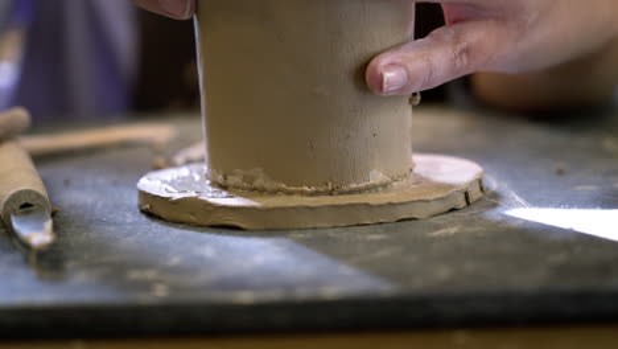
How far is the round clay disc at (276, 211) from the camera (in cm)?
55.0
